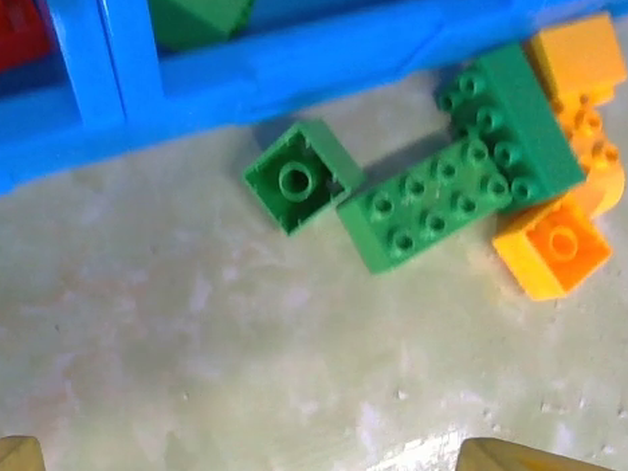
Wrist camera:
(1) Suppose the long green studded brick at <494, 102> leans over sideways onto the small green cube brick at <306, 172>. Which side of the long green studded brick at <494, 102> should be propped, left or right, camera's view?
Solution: Left
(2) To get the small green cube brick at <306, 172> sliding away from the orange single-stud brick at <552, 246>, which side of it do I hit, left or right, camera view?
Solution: Right
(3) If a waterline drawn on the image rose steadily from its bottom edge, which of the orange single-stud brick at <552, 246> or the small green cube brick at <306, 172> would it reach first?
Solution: The orange single-stud brick
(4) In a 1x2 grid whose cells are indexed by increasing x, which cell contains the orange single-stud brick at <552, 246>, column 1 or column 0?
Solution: Column 1
